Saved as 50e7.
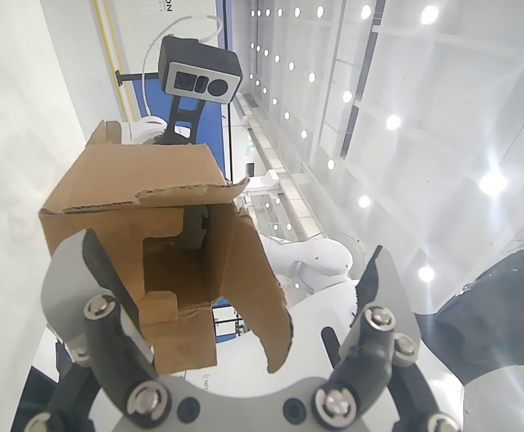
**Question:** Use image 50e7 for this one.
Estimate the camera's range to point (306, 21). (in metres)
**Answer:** 5.75 m.

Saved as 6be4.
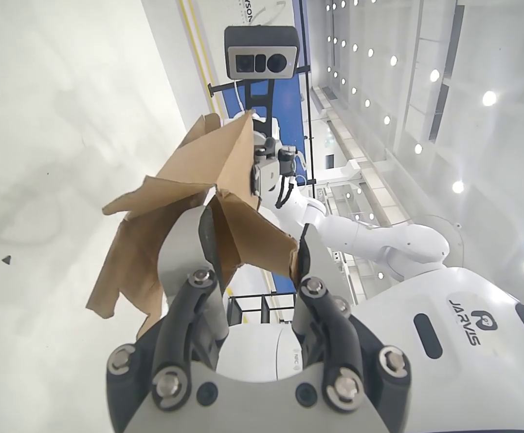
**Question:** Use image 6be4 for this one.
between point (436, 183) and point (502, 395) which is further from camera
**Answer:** Point (436, 183).

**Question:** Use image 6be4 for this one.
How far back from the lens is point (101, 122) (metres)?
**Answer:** 0.33 m.

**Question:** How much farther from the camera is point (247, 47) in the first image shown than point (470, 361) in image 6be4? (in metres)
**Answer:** 6.87 m.

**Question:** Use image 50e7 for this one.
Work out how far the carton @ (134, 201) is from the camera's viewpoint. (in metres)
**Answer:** 0.10 m.

